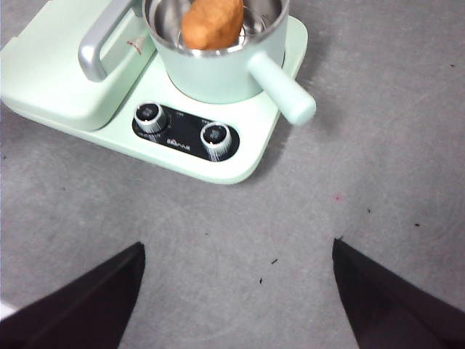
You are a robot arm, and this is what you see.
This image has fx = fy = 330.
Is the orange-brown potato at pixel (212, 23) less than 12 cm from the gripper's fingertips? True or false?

False

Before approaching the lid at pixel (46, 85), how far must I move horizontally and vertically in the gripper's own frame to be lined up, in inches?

In the tool frame, pointing the fingers straight at the lid at pixel (46, 85) calls for a shift of 9.0 in to the left and 1.1 in up.

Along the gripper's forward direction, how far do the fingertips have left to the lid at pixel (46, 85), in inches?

11.8 in.

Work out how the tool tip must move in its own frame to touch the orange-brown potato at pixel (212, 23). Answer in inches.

Move the gripper 1.1 in to the left, 3.7 in up and 10.5 in forward.

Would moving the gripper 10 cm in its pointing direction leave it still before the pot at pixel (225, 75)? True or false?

True

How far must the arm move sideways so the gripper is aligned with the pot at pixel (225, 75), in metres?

Roughly 0.014 m to the left.

